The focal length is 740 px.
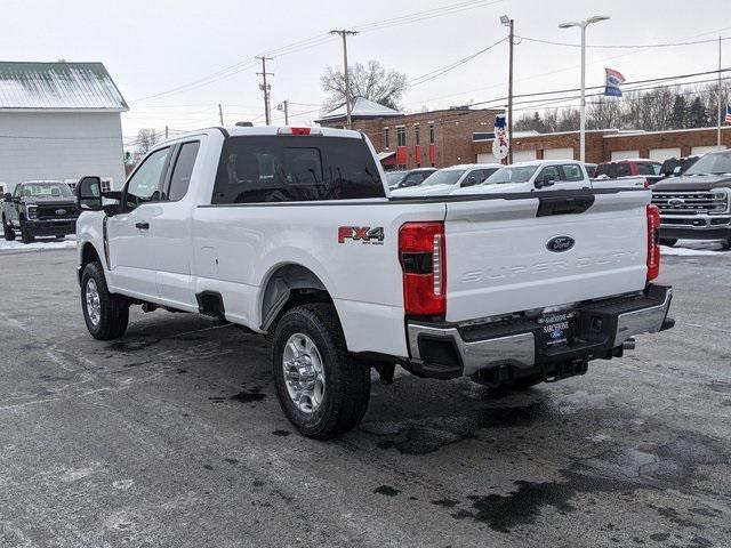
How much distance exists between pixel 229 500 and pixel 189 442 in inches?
39.4

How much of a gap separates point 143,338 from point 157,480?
4.22 metres

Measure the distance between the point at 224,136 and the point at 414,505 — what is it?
3.48 meters

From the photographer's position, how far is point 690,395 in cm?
554

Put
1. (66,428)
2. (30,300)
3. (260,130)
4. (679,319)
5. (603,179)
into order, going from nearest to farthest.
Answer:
(66,428) < (260,130) < (679,319) < (30,300) < (603,179)

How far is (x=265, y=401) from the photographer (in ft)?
18.7

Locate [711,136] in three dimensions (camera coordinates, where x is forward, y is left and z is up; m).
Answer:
(49.72, -23.27, 9.27)

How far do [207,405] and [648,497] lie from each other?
10.5 feet

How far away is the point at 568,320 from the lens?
445 centimetres

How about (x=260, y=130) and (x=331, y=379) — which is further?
(x=260, y=130)

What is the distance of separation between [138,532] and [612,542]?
7.35 ft

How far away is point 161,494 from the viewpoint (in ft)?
13.1

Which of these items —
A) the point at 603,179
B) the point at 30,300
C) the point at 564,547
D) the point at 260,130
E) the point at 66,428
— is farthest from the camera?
the point at 603,179

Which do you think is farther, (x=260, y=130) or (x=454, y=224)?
(x=260, y=130)

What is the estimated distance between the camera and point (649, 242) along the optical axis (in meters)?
4.96

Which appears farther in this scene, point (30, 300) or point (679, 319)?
point (30, 300)

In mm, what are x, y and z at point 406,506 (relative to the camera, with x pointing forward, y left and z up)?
(3801, -209, -1197)

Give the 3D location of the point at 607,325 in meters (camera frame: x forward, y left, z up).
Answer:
(4.46, -1.46, -0.31)

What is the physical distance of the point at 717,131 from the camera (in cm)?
4869

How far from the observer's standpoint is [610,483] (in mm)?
4020

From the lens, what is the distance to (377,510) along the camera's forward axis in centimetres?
376

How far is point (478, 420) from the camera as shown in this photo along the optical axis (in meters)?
5.13

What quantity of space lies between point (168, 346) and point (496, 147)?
24.2m
